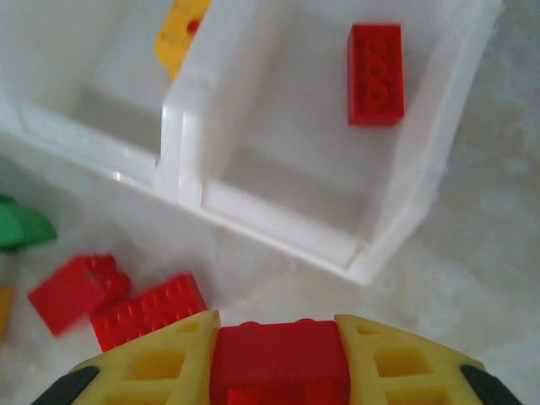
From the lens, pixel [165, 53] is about 21 centimeters away.
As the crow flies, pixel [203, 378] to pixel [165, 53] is 20 centimeters.
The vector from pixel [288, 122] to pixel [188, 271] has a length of 12 centimeters.
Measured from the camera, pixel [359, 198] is 22 centimeters away.
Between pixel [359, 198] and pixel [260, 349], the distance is 16 centimeters.
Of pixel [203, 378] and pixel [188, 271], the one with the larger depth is pixel [188, 271].
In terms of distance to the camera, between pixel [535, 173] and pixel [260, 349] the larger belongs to pixel [535, 173].
